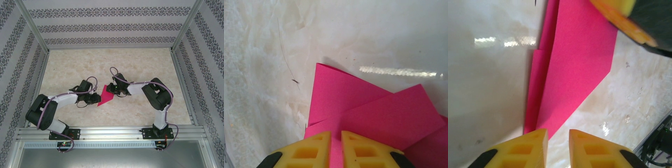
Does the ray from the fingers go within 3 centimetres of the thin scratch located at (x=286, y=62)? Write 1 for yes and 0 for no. 0
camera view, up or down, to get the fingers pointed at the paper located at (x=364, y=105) up
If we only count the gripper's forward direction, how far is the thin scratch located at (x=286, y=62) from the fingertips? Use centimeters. 6.1
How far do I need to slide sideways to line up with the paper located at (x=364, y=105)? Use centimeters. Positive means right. 1.5
